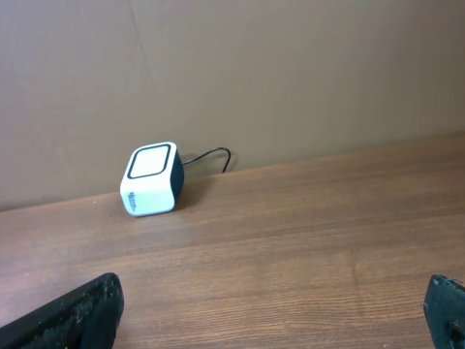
Width across the white barcode scanner, please. In inches, please. Format: JSON
=> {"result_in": 4.2}
